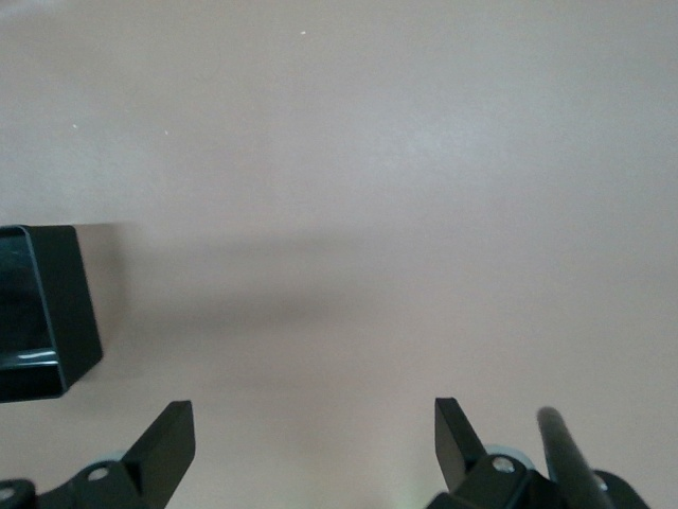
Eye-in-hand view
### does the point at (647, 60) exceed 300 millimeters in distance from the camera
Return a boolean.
True

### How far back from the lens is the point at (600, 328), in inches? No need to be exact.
24 inches

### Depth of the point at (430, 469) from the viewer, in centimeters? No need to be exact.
67 centimeters

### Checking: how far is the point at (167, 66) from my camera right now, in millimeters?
581 millimeters

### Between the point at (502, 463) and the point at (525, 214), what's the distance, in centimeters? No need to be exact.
55 centimeters

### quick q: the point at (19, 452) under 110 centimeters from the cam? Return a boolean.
True

